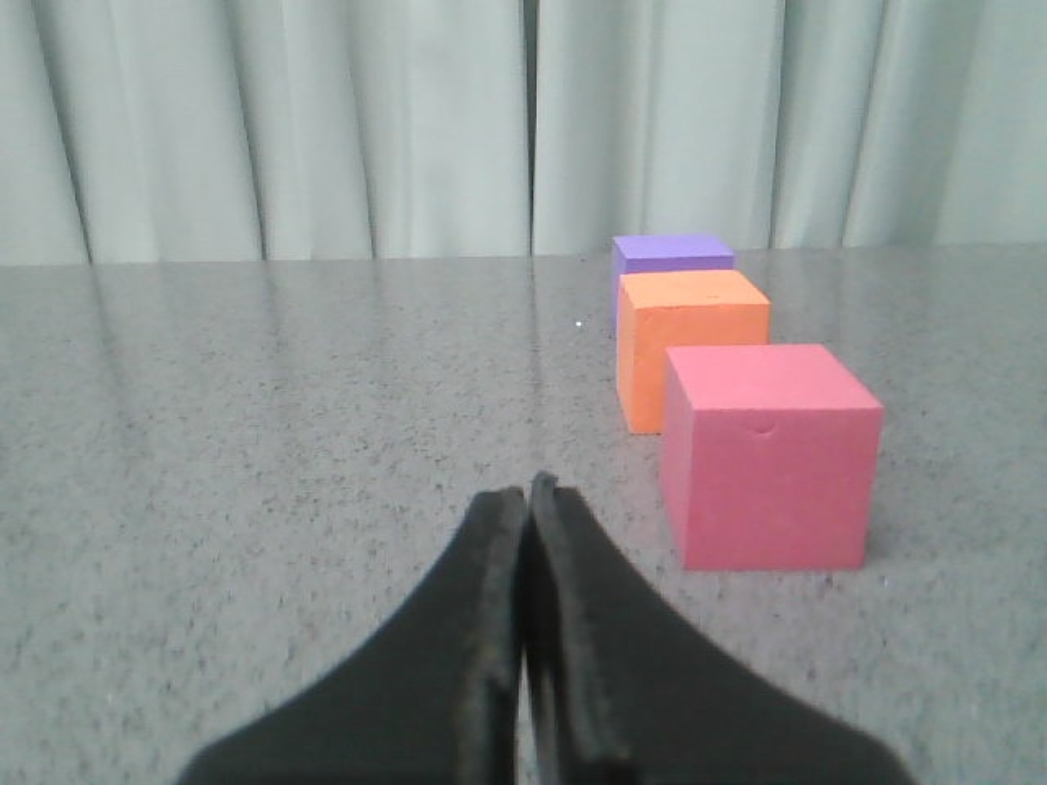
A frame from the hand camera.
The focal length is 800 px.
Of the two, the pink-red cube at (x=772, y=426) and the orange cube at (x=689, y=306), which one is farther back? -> the orange cube
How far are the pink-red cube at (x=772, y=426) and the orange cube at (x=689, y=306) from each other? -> about 10.9 cm
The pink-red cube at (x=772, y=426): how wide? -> about 7.6 cm
